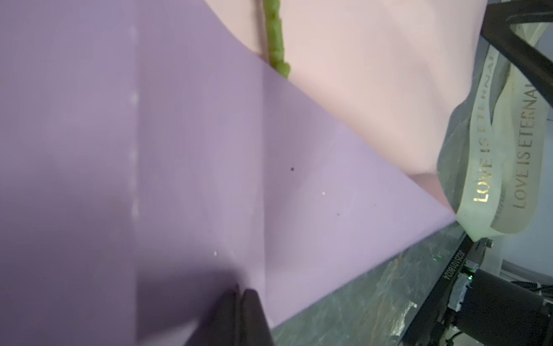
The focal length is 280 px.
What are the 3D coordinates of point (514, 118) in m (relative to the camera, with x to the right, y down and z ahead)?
(0.215, -0.050, 0.295)

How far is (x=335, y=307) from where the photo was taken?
160mm

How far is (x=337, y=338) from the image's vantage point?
173 millimetres

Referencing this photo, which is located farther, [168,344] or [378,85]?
[378,85]

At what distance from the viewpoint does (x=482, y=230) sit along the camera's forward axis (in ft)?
0.938

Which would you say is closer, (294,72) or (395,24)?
(294,72)

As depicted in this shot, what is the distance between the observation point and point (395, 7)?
0.109m

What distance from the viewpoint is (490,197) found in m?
0.262

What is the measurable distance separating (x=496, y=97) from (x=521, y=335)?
0.192 metres

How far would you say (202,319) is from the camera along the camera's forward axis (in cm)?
8.3

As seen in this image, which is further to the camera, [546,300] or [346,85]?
[546,300]

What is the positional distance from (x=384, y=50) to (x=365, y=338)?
0.170m

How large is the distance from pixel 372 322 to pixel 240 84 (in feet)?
0.614

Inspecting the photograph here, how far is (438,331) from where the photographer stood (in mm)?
299

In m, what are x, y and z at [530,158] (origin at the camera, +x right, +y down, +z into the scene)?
(0.227, -0.015, 0.298)

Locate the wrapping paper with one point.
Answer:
[43,117]

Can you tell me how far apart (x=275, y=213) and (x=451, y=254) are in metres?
0.283

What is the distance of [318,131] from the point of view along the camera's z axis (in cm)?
9.7

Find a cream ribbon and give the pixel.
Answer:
(485, 168)
